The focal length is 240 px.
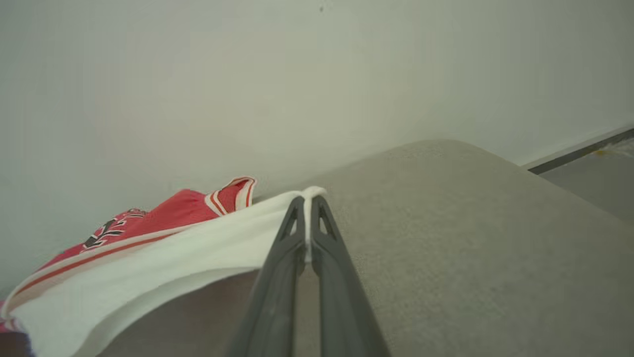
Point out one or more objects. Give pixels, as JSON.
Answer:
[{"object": "white sleeve", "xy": [149, 258]}]

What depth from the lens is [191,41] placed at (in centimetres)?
38.3

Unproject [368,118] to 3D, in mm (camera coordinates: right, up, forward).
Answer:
(106, 165, 506)

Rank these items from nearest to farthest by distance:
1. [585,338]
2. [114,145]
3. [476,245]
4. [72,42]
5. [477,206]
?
[585,338] < [476,245] < [477,206] < [72,42] < [114,145]

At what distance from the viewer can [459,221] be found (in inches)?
9.74

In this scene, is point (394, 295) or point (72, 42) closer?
point (394, 295)

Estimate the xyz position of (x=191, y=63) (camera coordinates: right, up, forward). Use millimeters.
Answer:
(-209, 222, 397)

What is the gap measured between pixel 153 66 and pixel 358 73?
13.89 inches

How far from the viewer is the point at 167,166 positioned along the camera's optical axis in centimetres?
46.7

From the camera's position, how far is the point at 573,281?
17.4 centimetres

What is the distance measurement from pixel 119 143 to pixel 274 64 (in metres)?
0.312

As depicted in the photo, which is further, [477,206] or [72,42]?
[72,42]

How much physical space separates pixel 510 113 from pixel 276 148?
1.827 feet

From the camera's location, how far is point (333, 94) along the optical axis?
46.8cm

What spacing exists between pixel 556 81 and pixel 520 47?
15.4 cm

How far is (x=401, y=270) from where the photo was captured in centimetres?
21.1

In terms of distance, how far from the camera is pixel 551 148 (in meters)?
0.646

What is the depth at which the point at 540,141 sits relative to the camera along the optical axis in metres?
0.624
